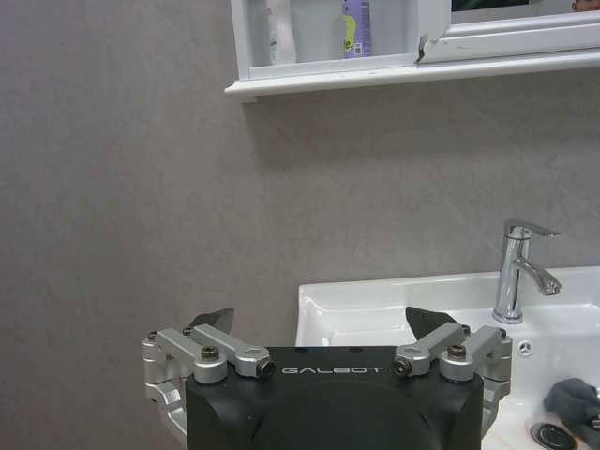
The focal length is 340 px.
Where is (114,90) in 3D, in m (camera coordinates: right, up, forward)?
(-0.328, 0.241, 0.613)

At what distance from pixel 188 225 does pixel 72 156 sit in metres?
0.259

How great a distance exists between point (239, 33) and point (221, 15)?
0.096 metres

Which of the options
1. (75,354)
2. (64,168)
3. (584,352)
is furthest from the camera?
(75,354)

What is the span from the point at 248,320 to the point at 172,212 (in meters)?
0.277

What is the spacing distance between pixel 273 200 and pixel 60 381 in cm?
66.3

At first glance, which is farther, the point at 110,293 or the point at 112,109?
the point at 110,293

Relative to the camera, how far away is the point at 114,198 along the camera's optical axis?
26.19 inches

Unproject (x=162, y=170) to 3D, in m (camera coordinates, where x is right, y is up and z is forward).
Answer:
(-0.252, 0.099, 0.648)

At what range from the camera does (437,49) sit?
490mm

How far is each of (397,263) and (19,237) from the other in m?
0.781

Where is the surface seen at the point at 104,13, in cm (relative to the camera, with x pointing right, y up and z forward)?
(-32.9, 36.2, 57.9)

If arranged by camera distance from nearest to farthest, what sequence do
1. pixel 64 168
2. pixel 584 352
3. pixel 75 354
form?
pixel 584 352, pixel 64 168, pixel 75 354

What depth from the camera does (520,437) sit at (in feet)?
1.775

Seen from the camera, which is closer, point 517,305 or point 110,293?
point 517,305

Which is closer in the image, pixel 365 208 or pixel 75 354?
pixel 365 208

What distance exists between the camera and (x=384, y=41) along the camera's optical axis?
1.875ft

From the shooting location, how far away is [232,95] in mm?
519

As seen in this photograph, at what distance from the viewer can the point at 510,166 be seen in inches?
24.58

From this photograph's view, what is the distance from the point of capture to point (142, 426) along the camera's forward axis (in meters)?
0.803

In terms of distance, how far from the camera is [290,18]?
53.1 centimetres

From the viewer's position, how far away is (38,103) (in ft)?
2.047

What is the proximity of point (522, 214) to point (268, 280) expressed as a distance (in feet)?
1.688
